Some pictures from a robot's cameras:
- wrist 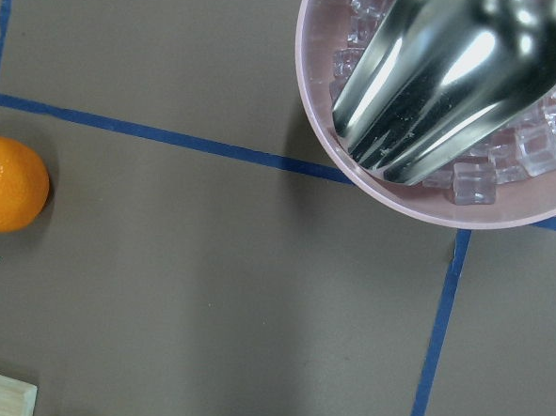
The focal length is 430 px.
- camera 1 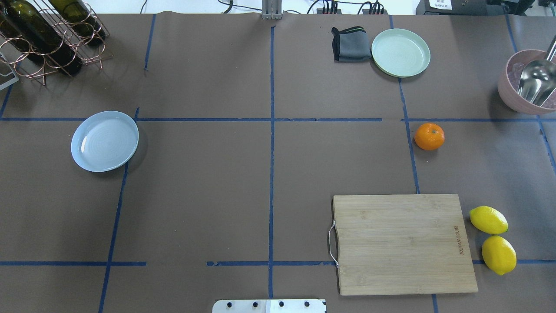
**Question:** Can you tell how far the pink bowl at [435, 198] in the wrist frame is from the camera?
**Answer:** Roughly 28.6 cm from the viewpoint.

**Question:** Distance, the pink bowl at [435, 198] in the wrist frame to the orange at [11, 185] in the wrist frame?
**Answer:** Estimated: 30.2 cm.

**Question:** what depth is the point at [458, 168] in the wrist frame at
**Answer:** About 28.2 cm from the camera.

